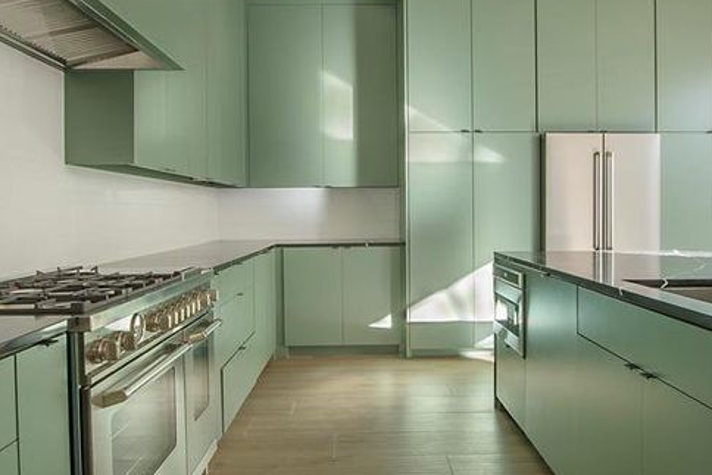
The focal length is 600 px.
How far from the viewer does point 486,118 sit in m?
4.52

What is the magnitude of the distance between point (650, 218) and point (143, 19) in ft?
12.7

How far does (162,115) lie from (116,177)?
49 centimetres

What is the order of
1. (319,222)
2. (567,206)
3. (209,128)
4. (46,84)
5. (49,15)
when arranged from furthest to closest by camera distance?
(319,222) > (567,206) > (209,128) > (46,84) > (49,15)

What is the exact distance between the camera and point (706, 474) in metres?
1.29

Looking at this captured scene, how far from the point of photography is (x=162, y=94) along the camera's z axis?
284cm

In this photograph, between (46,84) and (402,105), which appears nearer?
(46,84)

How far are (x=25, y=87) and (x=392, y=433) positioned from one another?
2272mm

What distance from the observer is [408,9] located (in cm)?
445

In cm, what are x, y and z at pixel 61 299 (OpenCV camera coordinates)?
(-78, 16, 162)

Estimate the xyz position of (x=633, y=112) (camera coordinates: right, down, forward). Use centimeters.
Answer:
(216, -97, 452)

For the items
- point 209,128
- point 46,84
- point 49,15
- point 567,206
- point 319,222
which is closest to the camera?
point 49,15

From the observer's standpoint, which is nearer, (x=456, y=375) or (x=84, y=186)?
(x=84, y=186)

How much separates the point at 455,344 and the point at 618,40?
8.75 feet

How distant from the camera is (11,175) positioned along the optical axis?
87.0 inches

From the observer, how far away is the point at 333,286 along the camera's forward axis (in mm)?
4736

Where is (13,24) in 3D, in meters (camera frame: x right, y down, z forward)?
(-1.11, -0.70, 1.97)

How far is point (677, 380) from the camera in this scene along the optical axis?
140 centimetres

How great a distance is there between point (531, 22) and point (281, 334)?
3098 mm

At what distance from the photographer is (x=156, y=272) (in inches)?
92.4

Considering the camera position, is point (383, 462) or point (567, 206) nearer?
point (383, 462)

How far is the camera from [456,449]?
286cm

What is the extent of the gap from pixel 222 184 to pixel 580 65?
9.52 ft
